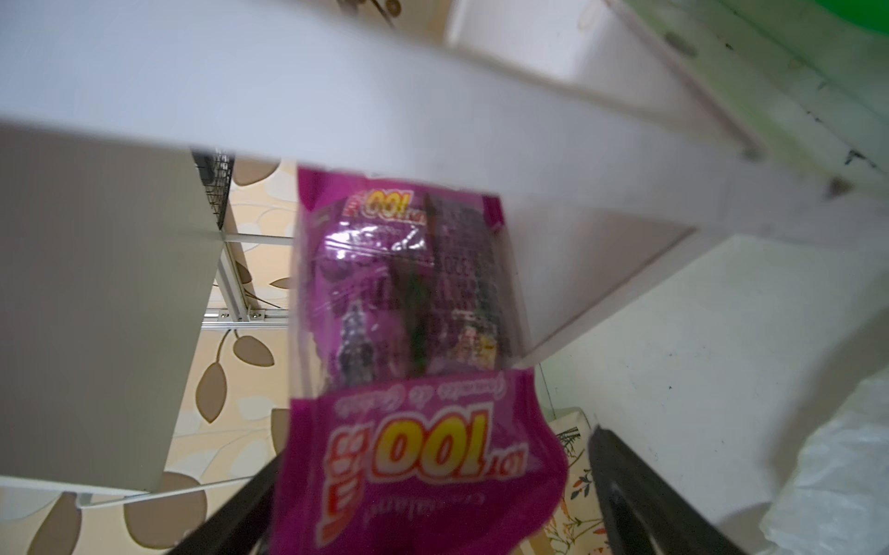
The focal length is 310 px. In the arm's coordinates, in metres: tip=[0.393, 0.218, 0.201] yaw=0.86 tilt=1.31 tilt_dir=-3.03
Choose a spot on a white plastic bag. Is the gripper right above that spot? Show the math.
White plastic bag: pixel (807, 517)
Going straight down, the gripper lands at: (795, 406)
Error right in the picture ≈ 0.006 m
Error up in the picture ≈ -0.039 m
Picture right, in the arm's axes = (cos(yaw), sin(yaw)) = (cos(0.86), sin(0.86)) = (0.652, 0.758)
Picture up, in the arm's axes = (-sin(yaw), cos(yaw)) = (-0.758, 0.652)
Move = error right · picture right + error up · picture up = 0.006 · (0.652, 0.758) + (-0.039) · (-0.758, 0.652) = (0.033, -0.021) m
New position = tip + move = (0.393, 0.218) + (0.033, -0.021) = (0.426, 0.197) m
Distance to move = √(0.033² + (-0.021)²) = 0.039 m
Lined up (within 0.02 m)? 0.039 ≥ 0.02, so no
